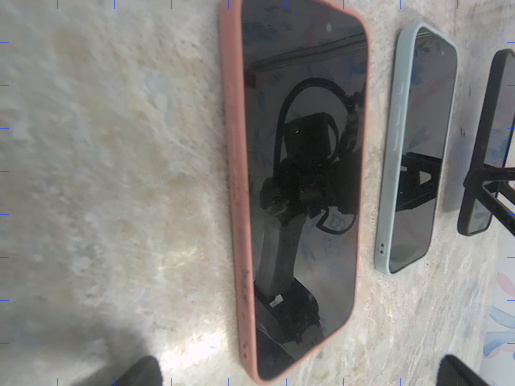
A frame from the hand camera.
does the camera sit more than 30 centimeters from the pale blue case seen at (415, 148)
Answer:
No
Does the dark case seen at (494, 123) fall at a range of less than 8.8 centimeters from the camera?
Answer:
No
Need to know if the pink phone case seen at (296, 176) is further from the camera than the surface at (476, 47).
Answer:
No
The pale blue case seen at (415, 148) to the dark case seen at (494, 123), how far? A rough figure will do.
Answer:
Approximately 11 centimeters
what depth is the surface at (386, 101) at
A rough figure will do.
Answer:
Approximately 17 centimeters
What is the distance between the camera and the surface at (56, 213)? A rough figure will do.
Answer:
Approximately 8 centimeters
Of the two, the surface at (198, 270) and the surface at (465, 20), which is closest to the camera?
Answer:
The surface at (198, 270)
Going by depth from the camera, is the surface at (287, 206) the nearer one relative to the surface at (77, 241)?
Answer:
No
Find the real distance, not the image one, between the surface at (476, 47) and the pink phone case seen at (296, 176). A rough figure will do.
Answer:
Approximately 25 centimeters
